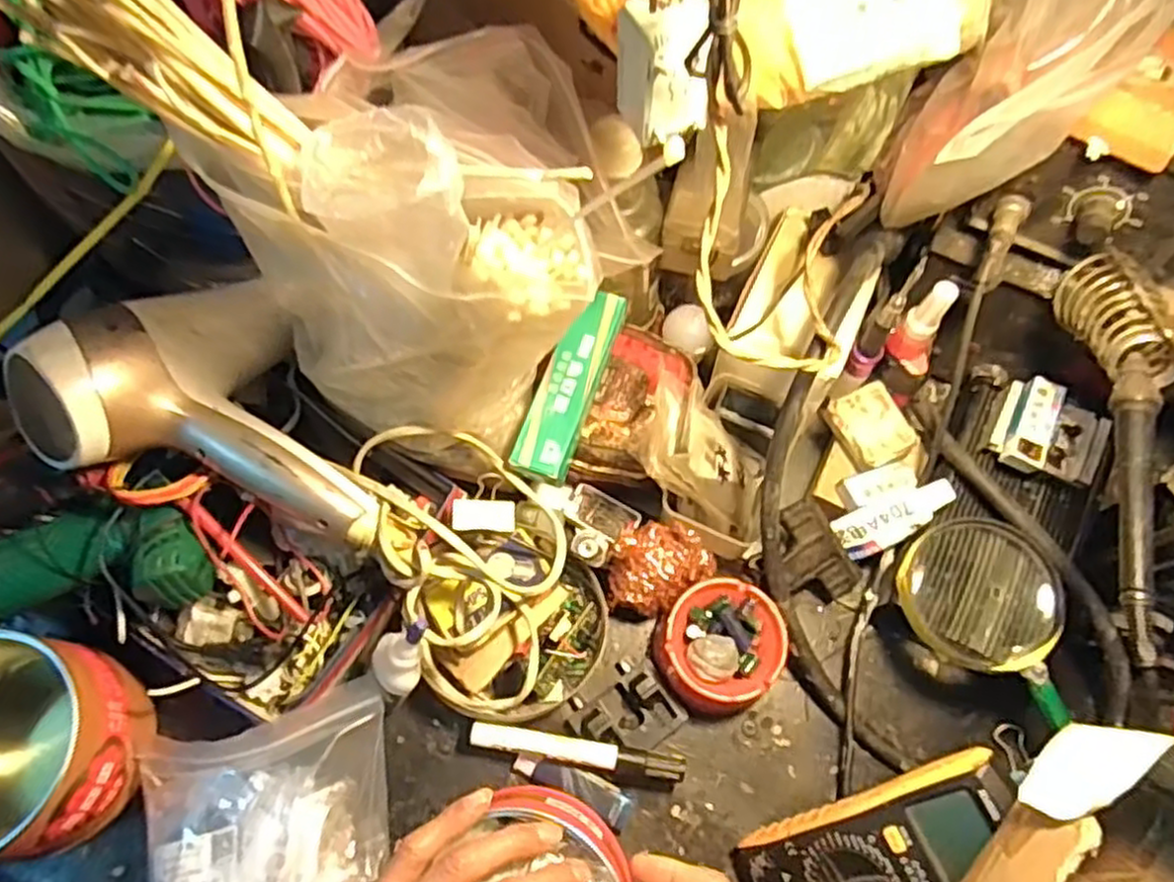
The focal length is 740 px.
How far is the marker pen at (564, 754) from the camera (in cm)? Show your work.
Edge pixels: (470, 732), (685, 772)
True size parallel to the image plane ≈ 14.1 cm
Size in pixels = √((685 − 470)² + (772 − 732)²) = 219 px
Depth = focal length × true size ÷ size in pixels = 740 × 14.1 ÷ 219 = 47.6 cm
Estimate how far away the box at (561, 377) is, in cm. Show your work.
Edge pixels: (603, 291), (533, 477)
True size parallel to the image plane ≈ 13.8 cm
Size in pixels = √((603 − 533)² + (477 − 291)²) = 199 px
Depth = focal length × true size ÷ size in pixels = 740 × 13.8 ÷ 199 = 51.3 cm
